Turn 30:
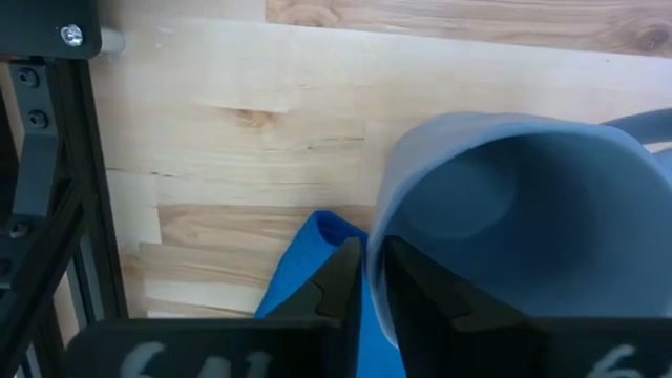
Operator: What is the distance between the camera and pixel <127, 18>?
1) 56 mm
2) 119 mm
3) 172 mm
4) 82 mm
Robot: 3) 172 mm
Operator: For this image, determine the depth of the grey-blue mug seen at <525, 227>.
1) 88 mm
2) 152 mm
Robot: 2) 152 mm
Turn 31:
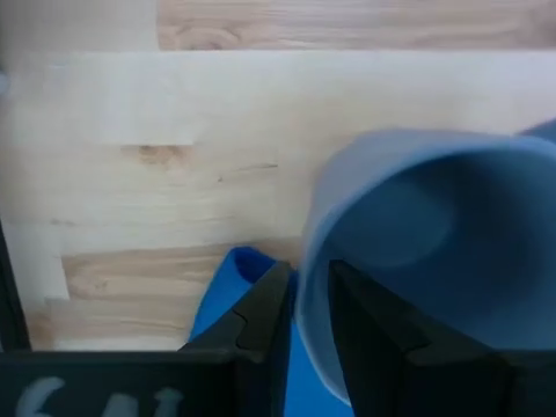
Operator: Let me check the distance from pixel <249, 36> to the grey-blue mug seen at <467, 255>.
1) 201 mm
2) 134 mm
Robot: 2) 134 mm
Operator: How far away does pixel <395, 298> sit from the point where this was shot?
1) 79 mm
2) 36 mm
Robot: 1) 79 mm
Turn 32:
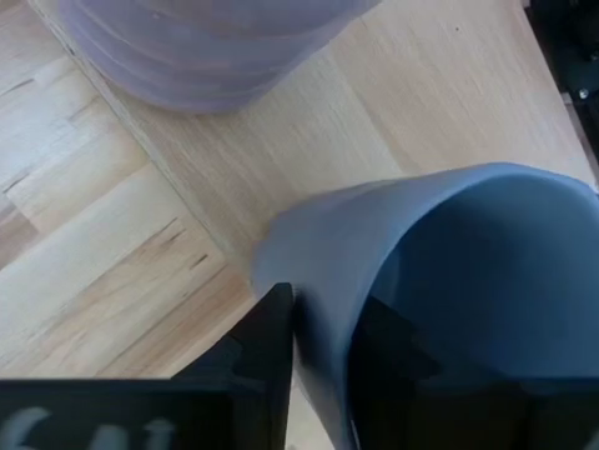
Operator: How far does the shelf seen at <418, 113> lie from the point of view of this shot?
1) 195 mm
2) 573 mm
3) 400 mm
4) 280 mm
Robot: 1) 195 mm
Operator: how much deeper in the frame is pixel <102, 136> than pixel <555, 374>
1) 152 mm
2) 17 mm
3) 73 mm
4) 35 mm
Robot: 1) 152 mm
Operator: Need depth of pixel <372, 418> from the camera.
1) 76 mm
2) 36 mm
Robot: 1) 76 mm
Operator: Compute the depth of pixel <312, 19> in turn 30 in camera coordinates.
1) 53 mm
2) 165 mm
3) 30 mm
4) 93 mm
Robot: 2) 165 mm
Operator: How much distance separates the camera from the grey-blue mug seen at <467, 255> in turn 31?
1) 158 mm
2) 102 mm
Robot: 1) 158 mm
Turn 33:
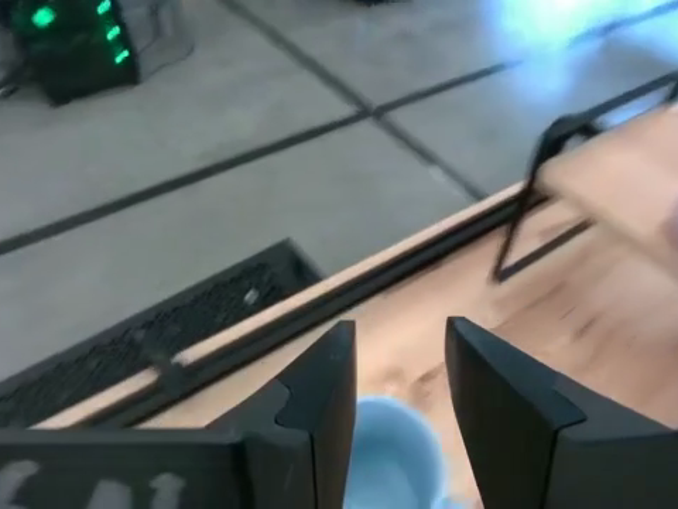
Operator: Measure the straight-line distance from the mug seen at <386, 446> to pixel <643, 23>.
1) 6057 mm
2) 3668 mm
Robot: 2) 3668 mm
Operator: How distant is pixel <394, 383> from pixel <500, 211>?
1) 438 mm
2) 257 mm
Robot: 2) 257 mm
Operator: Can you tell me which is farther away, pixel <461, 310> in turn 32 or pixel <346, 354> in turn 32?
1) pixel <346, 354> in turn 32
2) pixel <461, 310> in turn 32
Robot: 2) pixel <461, 310> in turn 32
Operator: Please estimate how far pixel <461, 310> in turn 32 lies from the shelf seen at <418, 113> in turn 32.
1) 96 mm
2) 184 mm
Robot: 1) 96 mm
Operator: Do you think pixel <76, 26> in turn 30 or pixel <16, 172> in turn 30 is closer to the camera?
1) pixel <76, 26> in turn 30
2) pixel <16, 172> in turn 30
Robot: 1) pixel <76, 26> in turn 30
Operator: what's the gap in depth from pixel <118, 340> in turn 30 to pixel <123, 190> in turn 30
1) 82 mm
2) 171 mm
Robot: 2) 171 mm
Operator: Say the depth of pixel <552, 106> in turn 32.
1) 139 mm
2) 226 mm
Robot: 2) 226 mm
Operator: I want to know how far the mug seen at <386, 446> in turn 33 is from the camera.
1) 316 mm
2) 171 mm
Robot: 1) 316 mm
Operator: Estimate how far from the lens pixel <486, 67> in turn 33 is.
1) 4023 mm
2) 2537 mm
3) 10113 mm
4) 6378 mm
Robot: 2) 2537 mm
